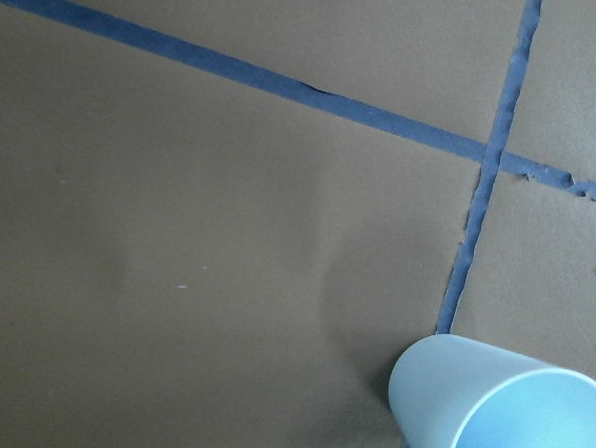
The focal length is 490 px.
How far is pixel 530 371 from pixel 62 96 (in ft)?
0.717

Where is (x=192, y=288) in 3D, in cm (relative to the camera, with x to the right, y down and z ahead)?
(-5.0, 3.0, 23.0)

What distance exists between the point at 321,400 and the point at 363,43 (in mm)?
176

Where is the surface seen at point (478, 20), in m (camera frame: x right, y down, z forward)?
(0.090, -0.101, 0.244)

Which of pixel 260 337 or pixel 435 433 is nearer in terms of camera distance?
pixel 435 433

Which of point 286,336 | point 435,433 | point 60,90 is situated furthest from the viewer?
point 286,336

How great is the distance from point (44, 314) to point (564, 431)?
230 mm

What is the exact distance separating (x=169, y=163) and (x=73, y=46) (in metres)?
0.063

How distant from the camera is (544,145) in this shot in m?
0.255

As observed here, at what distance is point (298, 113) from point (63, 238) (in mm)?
120

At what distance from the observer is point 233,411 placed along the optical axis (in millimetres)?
237

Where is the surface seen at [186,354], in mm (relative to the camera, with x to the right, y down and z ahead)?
(-52, 62, 232)

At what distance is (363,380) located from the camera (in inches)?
9.73

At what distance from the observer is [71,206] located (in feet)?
0.718

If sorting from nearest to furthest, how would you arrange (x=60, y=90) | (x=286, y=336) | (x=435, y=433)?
(x=435, y=433), (x=60, y=90), (x=286, y=336)

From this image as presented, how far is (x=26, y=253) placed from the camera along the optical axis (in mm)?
217

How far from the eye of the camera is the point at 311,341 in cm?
24.1

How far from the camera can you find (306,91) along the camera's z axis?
0.232 metres

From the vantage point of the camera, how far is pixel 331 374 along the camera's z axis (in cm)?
24.4

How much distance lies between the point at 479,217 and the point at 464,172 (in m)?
0.025

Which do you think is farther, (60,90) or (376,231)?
(376,231)

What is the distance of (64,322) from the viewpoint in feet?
0.727

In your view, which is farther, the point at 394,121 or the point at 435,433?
the point at 394,121
